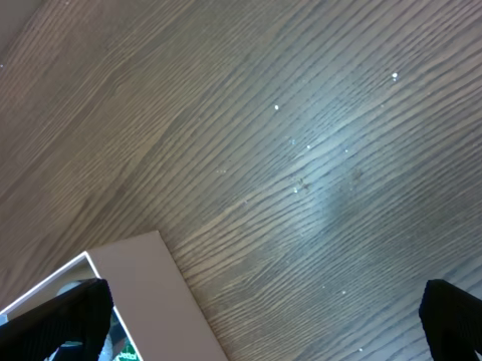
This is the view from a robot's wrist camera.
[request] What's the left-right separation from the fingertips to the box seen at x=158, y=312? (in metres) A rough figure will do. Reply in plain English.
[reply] Maybe 0.10 meters left.
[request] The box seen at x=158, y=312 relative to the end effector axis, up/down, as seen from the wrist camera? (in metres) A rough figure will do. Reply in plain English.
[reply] Jog 0.17 meters down.
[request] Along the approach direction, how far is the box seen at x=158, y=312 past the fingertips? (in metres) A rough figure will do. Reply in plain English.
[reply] About 0.16 meters.
